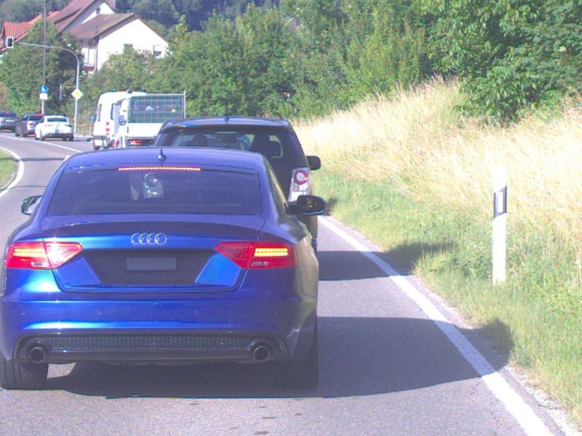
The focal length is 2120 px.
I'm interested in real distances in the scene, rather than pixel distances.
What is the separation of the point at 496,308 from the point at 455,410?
5608 millimetres

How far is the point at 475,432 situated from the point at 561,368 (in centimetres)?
232

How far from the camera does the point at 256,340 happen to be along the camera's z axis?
36.5ft

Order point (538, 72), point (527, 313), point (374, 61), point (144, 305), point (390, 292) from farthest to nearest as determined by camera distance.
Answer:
point (374, 61), point (538, 72), point (390, 292), point (527, 313), point (144, 305)

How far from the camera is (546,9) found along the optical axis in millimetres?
46070

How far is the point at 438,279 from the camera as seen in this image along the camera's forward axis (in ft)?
69.7

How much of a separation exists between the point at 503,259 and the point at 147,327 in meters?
9.90

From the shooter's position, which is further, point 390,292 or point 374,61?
point 374,61

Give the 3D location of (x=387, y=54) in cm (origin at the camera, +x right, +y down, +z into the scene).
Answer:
(325, -545, 7120)

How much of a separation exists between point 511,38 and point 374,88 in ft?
84.5

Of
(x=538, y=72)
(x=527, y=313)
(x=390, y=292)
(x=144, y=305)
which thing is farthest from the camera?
(x=538, y=72)

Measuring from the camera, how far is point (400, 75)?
230 ft

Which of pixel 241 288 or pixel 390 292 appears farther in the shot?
pixel 390 292

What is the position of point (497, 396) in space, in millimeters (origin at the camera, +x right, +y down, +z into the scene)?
(1177, 1012, 12101)

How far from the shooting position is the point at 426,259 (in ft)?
76.4

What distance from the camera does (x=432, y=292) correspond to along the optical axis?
1963 cm

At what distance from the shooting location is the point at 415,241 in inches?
1021

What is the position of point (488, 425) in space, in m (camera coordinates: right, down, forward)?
(1.02, 1.06, 10.92)

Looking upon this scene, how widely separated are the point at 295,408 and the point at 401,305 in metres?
6.80

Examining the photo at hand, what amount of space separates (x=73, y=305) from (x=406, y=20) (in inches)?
2363

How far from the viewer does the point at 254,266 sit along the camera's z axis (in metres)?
11.3

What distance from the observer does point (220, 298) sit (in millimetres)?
11147

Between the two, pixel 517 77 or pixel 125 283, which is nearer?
pixel 125 283
